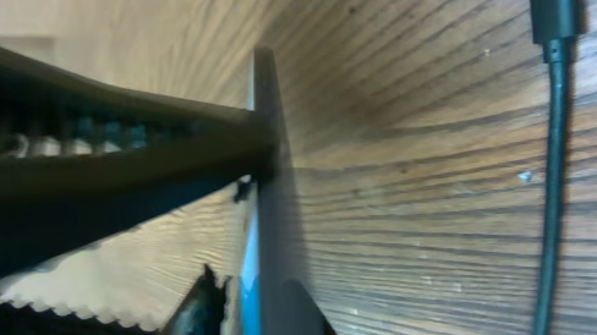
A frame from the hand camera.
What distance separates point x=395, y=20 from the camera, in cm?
15.6
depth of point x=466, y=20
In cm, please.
13.7
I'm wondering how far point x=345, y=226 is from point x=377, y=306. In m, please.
0.039
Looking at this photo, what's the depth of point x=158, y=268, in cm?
45.4
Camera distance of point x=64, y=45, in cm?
65.4
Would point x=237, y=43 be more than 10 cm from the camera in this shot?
Yes
